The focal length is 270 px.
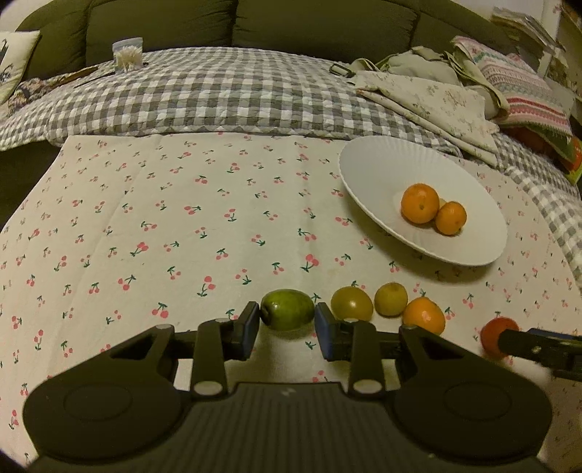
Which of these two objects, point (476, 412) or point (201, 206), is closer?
point (476, 412)

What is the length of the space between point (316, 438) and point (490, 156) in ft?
1.771

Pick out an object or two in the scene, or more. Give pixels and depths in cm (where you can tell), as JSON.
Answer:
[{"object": "small clear cup", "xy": [127, 55]}, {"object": "grey checked quilt", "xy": [218, 95], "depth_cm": 35.1}, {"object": "red tomato", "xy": [495, 337], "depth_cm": 17.1}, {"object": "green oval fruit", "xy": [287, 309], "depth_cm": 14.6}]

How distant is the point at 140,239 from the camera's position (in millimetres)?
226

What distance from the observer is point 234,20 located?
65.1cm

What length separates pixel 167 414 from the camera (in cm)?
4.8

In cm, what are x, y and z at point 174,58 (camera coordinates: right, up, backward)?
(-29.0, 47.4, -52.6)

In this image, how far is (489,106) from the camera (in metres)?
0.445

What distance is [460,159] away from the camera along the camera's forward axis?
1.215ft

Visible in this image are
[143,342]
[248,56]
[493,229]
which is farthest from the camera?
[248,56]

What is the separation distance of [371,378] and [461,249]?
22.8 centimetres

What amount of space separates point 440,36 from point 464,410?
108.2 cm

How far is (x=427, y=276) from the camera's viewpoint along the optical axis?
0.231m

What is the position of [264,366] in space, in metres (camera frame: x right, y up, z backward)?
(-0.015, -0.080, -0.166)

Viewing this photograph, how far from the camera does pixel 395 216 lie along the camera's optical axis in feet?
0.890

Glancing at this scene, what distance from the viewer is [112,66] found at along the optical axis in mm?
560

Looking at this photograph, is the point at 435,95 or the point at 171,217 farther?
the point at 435,95

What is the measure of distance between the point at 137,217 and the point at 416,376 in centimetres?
26.8
